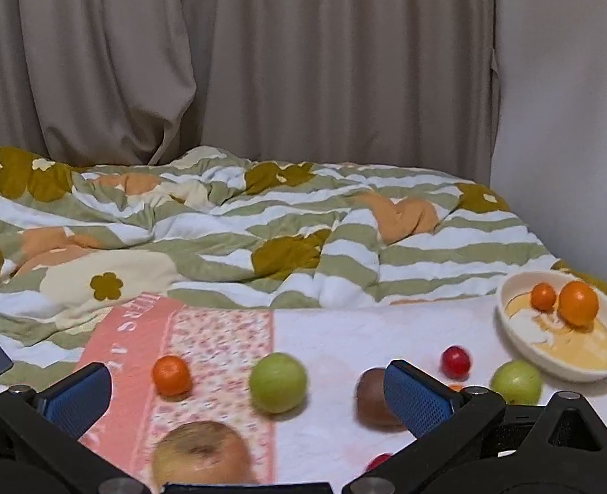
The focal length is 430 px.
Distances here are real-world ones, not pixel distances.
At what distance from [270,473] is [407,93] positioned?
1446 millimetres

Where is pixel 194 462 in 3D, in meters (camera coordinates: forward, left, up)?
(0.242, 0.067, -0.137)

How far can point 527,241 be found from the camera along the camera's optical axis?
999 mm

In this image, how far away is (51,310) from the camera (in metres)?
0.705

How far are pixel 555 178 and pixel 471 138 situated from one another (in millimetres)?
457

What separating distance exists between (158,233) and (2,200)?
1.501ft

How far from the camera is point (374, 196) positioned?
1112mm

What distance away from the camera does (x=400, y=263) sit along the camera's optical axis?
3.110 feet

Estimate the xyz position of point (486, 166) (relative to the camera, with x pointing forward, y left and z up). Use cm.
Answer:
(150.9, -70.0, 30.6)

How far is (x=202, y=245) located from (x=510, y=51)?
1210 mm

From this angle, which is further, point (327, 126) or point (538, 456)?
point (327, 126)

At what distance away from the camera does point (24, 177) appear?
0.955 m

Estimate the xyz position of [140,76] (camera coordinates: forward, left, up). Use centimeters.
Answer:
(121.7, 50.1, 55.1)

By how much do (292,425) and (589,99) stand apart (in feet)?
3.717

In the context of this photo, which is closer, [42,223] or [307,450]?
[307,450]

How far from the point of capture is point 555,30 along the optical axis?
0.992 metres

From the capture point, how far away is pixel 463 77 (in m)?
1.440

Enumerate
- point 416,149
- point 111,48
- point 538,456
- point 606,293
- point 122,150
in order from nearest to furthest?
point 538,456 → point 606,293 → point 111,48 → point 122,150 → point 416,149

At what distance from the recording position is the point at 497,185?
4.810 ft

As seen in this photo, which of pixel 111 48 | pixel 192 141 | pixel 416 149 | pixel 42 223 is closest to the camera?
pixel 42 223

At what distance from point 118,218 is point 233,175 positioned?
0.392m

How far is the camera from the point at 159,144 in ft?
4.551

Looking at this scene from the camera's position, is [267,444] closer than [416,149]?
Yes
